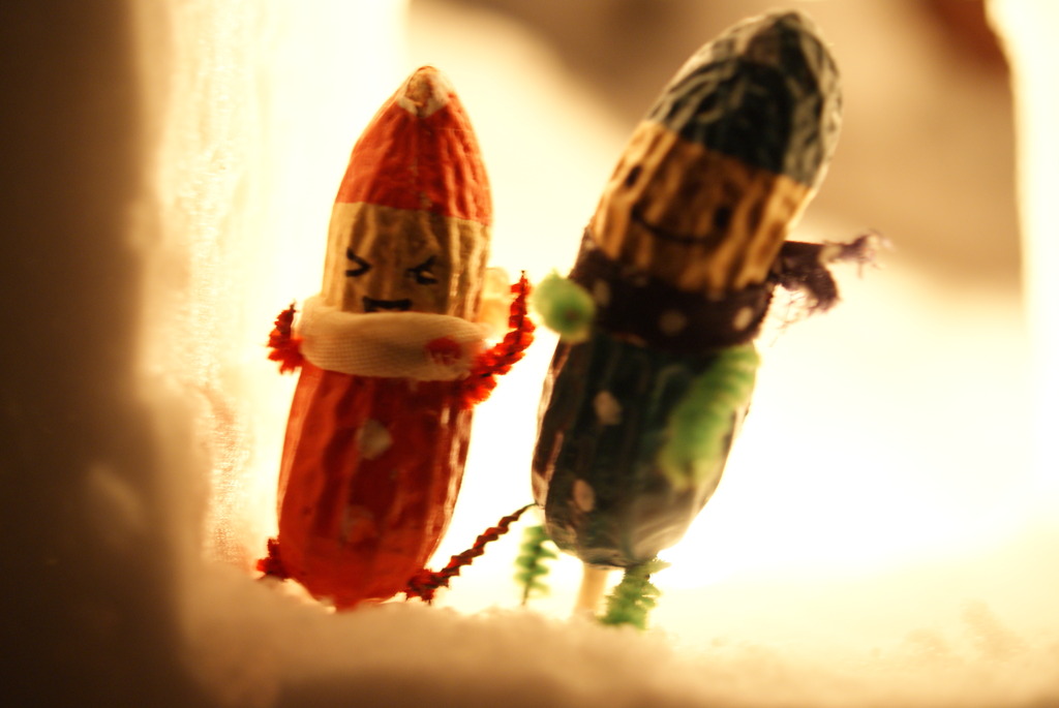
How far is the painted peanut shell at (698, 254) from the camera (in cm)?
12.2
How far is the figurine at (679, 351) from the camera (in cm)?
12.2
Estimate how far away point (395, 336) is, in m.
0.116
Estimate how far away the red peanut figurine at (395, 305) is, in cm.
12.5
